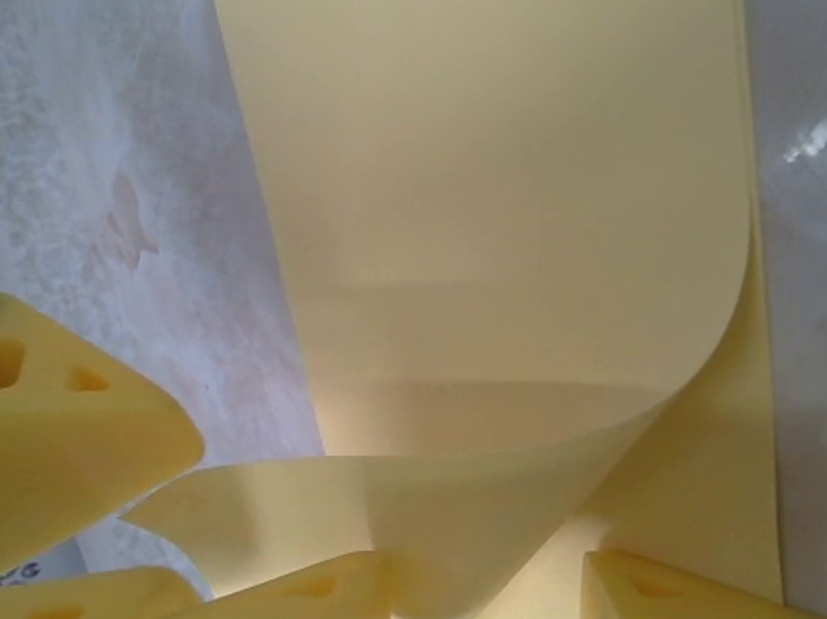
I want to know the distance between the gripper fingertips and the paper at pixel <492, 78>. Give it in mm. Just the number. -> 64
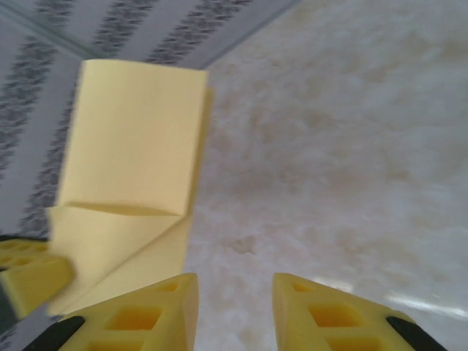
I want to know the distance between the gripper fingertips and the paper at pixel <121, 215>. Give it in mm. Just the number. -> 111
